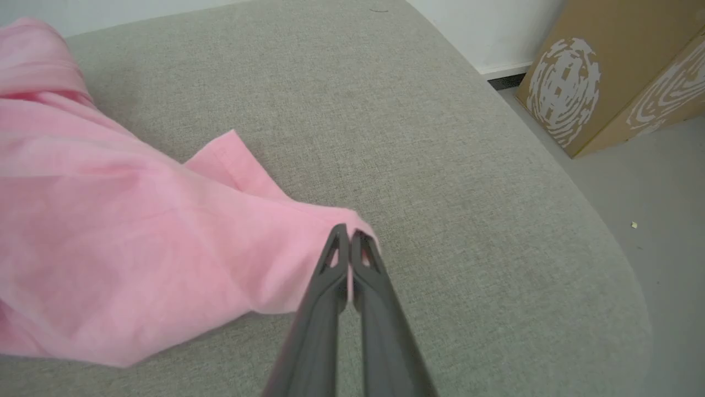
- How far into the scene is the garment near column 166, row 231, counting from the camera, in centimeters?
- 13.7 centimeters
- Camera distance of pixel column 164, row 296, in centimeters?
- 13.1 centimeters
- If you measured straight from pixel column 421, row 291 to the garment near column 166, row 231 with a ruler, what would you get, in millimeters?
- 137 millimeters
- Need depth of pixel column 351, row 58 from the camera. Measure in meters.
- 0.265 meters
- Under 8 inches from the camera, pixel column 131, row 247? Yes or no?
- yes
